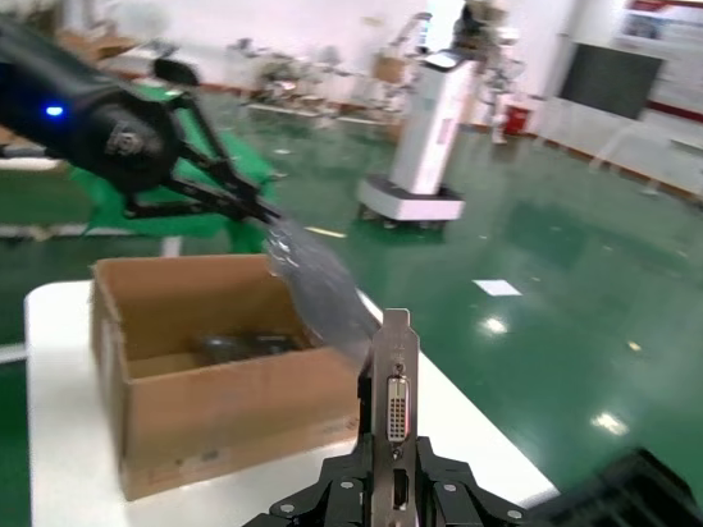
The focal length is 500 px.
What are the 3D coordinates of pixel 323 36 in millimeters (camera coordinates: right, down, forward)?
(-350, -2854, 6294)

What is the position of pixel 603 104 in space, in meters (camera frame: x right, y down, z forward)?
(3.385, -2.142, 6.592)

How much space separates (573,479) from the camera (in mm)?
1686

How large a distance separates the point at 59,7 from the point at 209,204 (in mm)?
5835

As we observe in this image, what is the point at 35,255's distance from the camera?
7.434ft

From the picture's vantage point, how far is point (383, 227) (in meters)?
3.518

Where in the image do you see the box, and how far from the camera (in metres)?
[210,377], 0.507 metres

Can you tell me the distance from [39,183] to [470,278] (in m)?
2.628

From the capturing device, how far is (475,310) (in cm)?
268.6

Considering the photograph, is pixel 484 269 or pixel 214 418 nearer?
pixel 214 418

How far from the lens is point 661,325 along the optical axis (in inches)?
117.83

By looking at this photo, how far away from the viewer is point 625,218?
16.904 ft

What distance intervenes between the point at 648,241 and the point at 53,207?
474.2 cm

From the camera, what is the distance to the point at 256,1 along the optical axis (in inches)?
229.66

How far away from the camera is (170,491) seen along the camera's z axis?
0.551m

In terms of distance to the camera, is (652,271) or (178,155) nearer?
(178,155)

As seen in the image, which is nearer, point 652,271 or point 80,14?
point 652,271

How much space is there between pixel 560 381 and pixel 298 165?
3.054 meters
